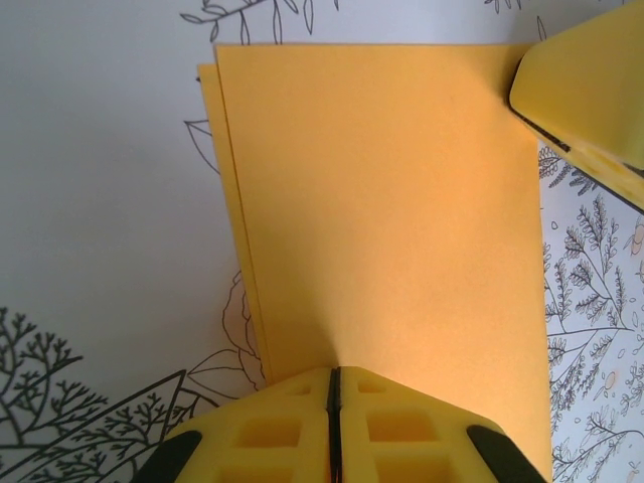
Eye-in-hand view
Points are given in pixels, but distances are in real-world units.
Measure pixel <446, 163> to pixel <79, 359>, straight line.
8.8cm
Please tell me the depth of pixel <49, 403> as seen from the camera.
6.4cm
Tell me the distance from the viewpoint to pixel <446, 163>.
9.8cm
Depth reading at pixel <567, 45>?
8.7cm
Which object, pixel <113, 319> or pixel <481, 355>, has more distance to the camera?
pixel <481, 355>
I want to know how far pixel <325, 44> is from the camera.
7.7cm
